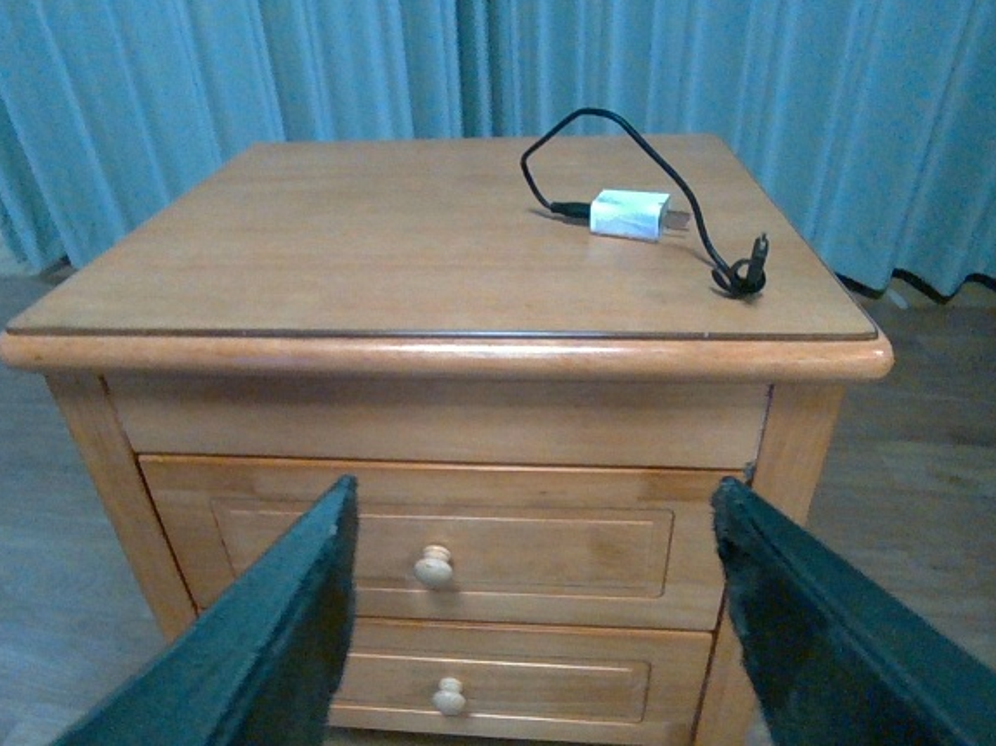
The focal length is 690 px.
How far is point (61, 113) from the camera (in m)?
1.40
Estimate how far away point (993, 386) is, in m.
1.10
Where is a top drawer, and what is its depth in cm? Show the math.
Pixel: (473, 421)
Edges: (119, 416), (760, 426)
Size in the image = sqrt((760 - 119)^2 + (426 - 416)^2) = 641 px
True size ≈ 36.8 cm
Distance from the camera = focal length * true size / size in the image = 690 * 36.8 / 641 = 39.6 cm
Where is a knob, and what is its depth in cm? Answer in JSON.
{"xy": [435, 565], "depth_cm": 42.5}
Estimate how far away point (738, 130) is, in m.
1.27
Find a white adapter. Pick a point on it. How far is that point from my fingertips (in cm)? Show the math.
Where the fingertips would meet: at (522, 494), depth ≈ 10.0 cm
White adapter: at (624, 213), depth ≈ 44.9 cm
Forward = object depth - fingertip depth = 44.9 - 10.0 = 34.9 cm
Right of the fingertips ≈ 9.4 cm
Down from the fingertips ≈ -10.4 cm
Distance = sqrt(forward^2 + right^2 + down^2) = sqrt(34.9^2 + 9.4^2 + (-10.4)^2) = 37.6 cm
